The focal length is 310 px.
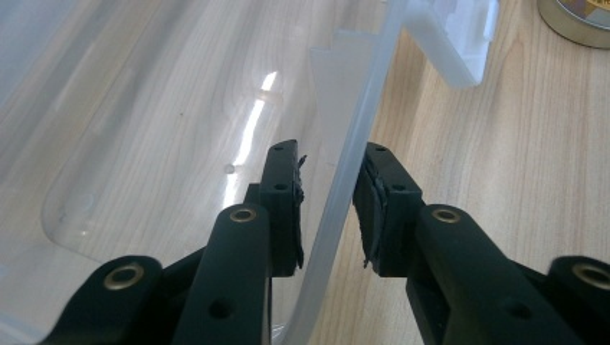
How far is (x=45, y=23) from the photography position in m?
0.24

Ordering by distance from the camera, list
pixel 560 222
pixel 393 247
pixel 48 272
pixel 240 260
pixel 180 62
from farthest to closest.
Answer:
pixel 180 62 → pixel 48 272 → pixel 560 222 → pixel 393 247 → pixel 240 260

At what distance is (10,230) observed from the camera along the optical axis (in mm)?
185

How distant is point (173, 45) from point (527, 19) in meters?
0.23

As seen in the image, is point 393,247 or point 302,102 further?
point 302,102

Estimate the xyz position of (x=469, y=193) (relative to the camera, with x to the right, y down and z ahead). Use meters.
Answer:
(0.086, 0.011, 0.162)

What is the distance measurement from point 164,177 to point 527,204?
19.8cm

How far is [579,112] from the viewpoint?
169 mm

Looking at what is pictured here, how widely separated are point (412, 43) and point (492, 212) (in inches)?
4.40

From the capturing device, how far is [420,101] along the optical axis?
0.18 m

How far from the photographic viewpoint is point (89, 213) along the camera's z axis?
183 mm

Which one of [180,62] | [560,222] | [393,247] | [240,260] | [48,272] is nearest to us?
[240,260]

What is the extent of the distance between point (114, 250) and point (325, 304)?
0.12 meters

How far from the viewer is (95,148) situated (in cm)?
19.7

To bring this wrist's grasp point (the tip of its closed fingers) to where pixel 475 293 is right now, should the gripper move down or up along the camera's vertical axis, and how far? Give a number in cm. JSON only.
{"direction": "down", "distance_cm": 1.9}

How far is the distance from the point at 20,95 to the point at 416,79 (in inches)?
10.60

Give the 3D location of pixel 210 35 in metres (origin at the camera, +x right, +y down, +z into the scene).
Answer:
(-0.066, -0.096, 0.216)

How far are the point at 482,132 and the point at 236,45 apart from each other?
0.535 ft

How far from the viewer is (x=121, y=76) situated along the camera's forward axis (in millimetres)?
213

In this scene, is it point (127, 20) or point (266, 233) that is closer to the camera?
point (266, 233)

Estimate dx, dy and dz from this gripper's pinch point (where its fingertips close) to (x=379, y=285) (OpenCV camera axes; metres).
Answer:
(0.026, 0.053, 0.041)

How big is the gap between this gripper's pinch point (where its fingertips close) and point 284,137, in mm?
80

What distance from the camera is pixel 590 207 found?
15.3 centimetres

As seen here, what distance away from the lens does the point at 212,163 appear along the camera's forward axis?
0.604 ft

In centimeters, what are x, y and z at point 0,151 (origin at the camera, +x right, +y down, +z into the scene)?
(-20.1, -1.4, 20.5)

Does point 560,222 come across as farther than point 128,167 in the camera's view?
No

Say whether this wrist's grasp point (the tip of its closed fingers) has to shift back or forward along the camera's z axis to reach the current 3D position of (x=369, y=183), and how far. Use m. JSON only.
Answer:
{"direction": "back", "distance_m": 0.023}
